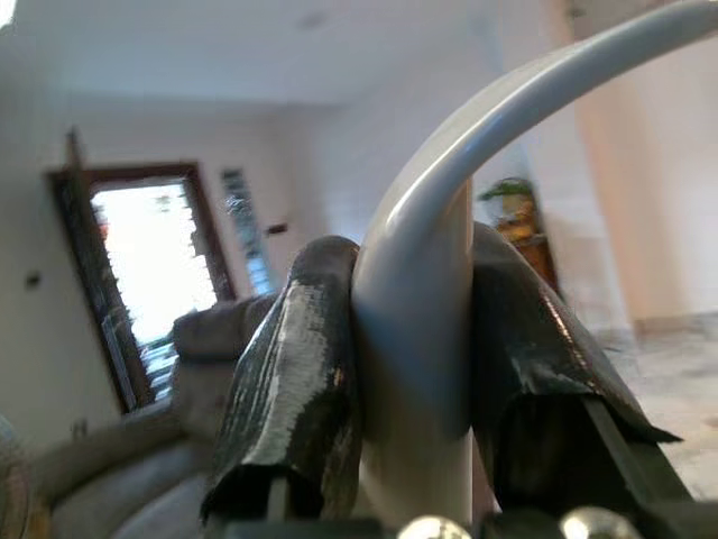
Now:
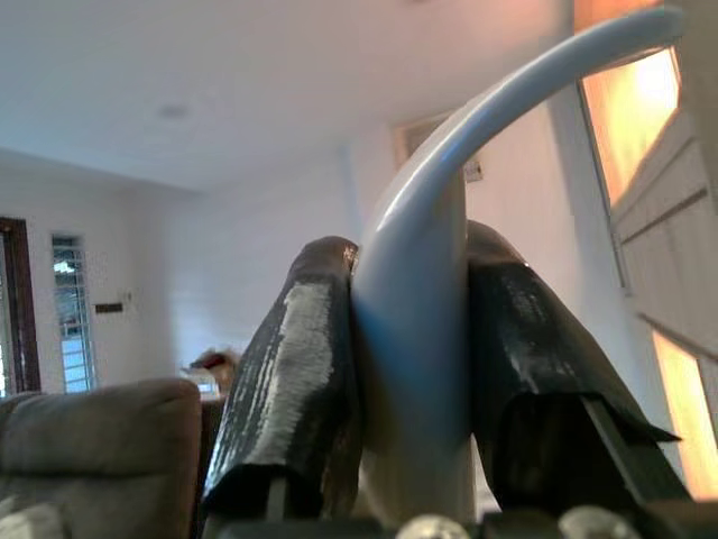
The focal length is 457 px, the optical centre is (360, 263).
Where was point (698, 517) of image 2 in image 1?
on the gripper
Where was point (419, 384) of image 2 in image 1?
moved
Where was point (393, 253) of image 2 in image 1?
moved
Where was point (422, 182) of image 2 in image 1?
moved
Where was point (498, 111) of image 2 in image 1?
on the gripper
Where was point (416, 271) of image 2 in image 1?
moved
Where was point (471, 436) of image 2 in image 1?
on the gripper
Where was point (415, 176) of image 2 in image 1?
moved
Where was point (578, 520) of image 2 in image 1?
on the gripper
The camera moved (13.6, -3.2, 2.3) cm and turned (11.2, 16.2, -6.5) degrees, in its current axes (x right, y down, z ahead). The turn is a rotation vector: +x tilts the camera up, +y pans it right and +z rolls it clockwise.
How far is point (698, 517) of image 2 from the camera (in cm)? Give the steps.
In image 1: it moves with the camera, so can't triangulate
Depth ≈ 9.7 cm
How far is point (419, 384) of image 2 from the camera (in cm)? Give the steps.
In image 1: it moved, so can't triangulate
Depth ≈ 6.9 cm
